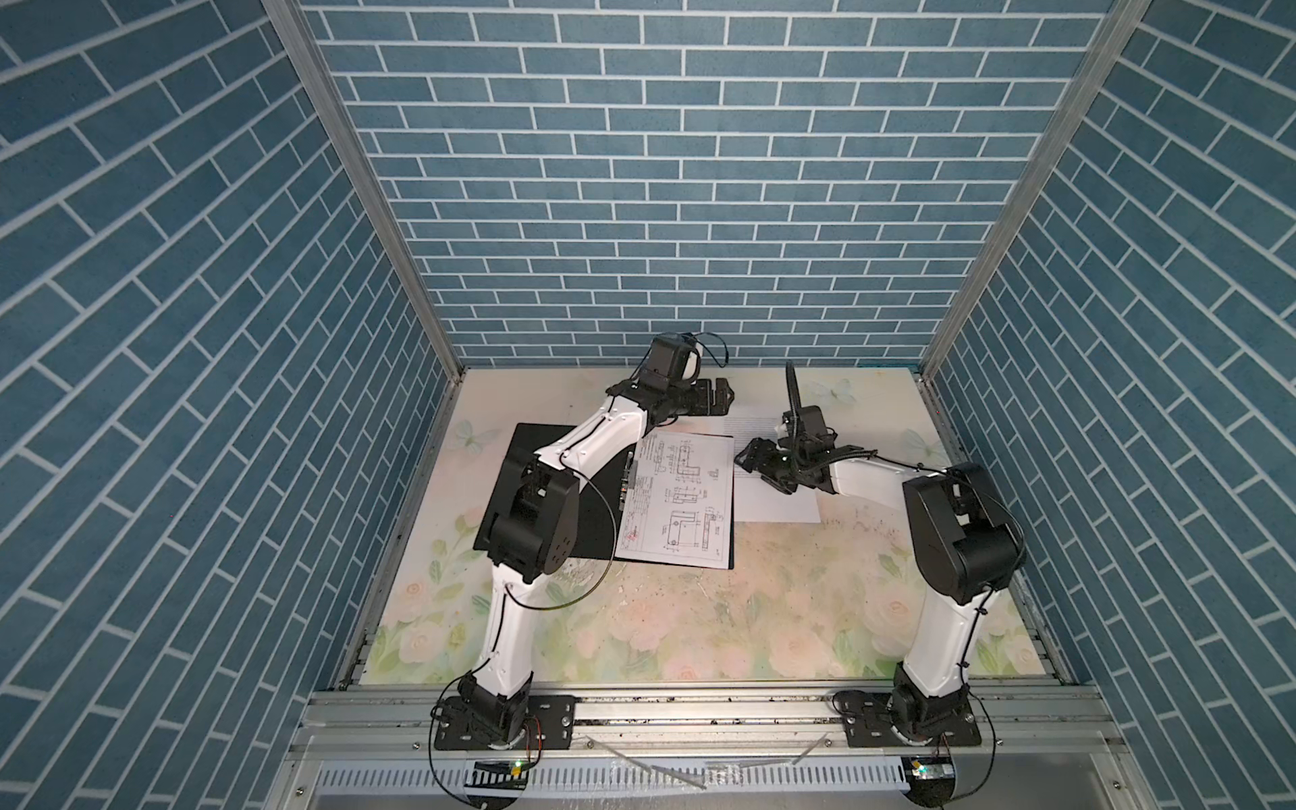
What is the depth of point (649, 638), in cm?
83.6
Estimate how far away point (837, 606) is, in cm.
87.2
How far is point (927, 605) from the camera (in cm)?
59.5
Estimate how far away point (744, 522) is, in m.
0.96
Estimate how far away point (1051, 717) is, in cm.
77.2
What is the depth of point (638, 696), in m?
0.78
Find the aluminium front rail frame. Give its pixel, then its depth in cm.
(1060, 751), 76.7 cm
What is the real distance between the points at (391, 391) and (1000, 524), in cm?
104.9
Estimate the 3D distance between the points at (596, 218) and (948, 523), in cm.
80.3
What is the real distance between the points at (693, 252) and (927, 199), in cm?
45.7
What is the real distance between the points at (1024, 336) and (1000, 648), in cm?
56.3
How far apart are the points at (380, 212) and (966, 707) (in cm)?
131.1
